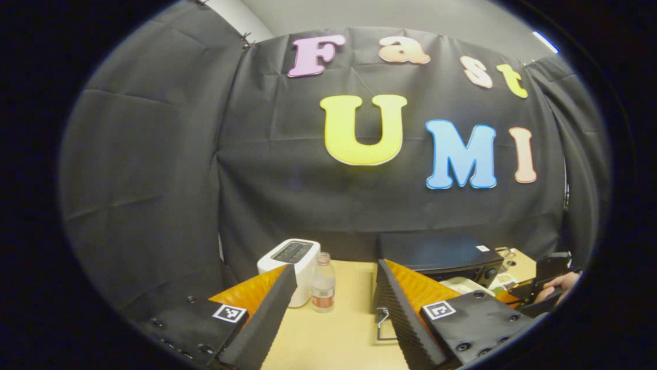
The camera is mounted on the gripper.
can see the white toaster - yes
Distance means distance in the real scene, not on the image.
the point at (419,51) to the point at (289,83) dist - 68.8 cm
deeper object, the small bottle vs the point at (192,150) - the point at (192,150)
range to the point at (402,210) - 69.3 cm
